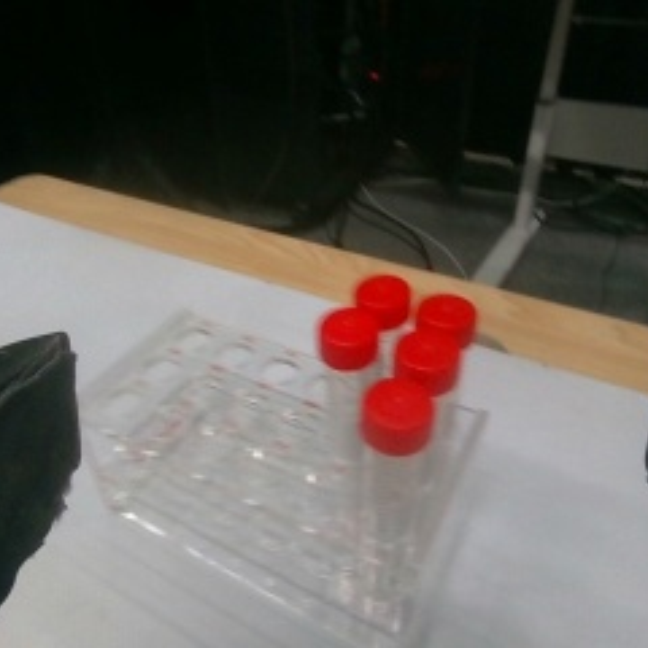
How wide do my fingers need to spread to hold the red cap at pixel (395, 403)? Tell me briefly.

It measures about 0.7 inches.

what is distance of the red cap at pixel (395, 403) to the camera
Tell me briefly.

It's 6.3 inches away.

